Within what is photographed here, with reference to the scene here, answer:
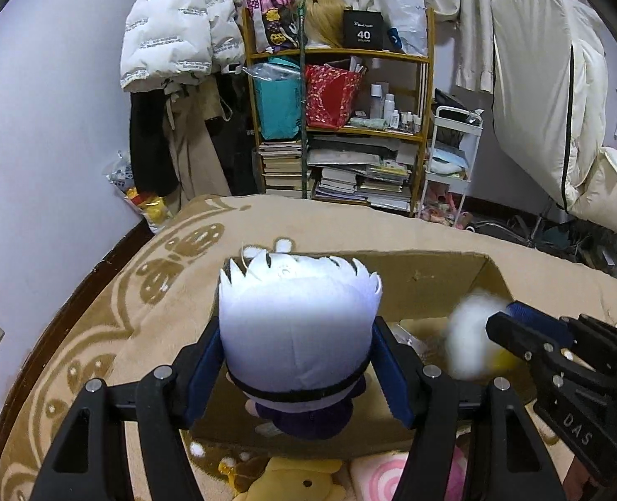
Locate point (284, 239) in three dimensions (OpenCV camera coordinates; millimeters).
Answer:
(-38, -17, 405)

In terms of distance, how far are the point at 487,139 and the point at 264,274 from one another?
138.5cm

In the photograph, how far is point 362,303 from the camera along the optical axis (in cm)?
9.7

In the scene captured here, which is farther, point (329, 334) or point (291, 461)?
point (291, 461)

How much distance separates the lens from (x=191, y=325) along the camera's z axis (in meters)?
0.275

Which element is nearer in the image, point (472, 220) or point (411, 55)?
point (411, 55)

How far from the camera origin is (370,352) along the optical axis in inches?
3.89

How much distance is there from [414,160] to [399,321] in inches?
35.74

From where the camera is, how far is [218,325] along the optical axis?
99 mm

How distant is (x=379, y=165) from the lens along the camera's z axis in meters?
1.003

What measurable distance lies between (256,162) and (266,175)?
7.7 cm

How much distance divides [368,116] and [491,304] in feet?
3.227

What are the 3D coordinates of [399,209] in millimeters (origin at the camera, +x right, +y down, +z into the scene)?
(400, -179, 1059)

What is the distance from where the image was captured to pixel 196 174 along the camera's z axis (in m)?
0.997

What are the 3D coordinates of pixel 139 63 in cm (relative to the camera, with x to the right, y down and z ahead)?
(-47.1, -53.8, 45.4)

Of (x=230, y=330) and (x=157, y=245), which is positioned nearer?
(x=230, y=330)

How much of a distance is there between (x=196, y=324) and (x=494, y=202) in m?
1.537

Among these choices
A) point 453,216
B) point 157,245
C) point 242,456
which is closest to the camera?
point 242,456

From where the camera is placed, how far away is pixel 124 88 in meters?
0.488

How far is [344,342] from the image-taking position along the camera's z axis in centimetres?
8.7

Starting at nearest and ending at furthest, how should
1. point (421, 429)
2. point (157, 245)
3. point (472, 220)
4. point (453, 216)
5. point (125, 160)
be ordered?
point (421, 429) → point (157, 245) → point (125, 160) → point (453, 216) → point (472, 220)

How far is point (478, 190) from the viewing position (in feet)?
3.810

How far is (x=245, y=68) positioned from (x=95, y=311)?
88.6 centimetres
